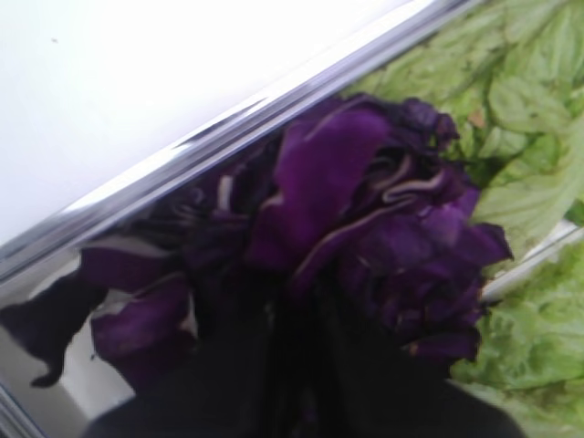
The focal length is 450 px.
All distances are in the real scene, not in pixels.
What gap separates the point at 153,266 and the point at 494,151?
93 millimetres

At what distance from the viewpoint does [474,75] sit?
116 millimetres

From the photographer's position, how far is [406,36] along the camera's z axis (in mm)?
99

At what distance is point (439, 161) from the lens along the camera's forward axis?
11.4cm

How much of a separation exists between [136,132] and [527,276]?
0.415ft

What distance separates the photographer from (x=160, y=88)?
0.414ft

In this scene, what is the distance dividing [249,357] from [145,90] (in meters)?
0.083

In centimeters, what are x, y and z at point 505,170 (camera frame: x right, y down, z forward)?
(5.7, -0.7, 12.1)

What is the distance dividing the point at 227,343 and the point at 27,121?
0.089m

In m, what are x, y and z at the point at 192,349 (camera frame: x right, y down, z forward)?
(-0.026, 0.040, 0.119)

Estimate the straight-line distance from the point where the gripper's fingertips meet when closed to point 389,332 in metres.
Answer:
0.033

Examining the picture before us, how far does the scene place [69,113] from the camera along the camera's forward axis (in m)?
0.125

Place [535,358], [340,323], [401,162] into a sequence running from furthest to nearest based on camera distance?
[535,358] → [401,162] → [340,323]

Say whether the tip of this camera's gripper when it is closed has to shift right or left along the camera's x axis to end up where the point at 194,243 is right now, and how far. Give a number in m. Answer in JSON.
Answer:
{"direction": "left", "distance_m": 0.024}

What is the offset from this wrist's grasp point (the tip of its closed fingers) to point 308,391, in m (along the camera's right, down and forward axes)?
(0.003, 0.024, 0.000)

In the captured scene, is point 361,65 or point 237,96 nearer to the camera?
point 361,65

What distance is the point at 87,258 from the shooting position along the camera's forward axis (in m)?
0.108

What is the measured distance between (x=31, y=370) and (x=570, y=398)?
0.139 m

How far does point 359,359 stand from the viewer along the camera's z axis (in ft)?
0.242

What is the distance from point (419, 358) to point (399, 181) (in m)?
0.056

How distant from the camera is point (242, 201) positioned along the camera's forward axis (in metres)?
0.103

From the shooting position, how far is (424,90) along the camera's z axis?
11.4 centimetres

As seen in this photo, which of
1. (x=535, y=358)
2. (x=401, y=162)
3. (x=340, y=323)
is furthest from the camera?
(x=535, y=358)

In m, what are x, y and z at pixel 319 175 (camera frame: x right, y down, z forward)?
(0.006, -0.005, 0.103)

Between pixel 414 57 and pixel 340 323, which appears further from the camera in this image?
pixel 414 57

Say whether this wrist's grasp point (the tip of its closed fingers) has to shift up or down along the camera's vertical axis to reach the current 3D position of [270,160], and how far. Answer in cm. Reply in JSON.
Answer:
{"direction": "up", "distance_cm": 3.7}

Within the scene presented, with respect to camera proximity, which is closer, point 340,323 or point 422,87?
point 340,323
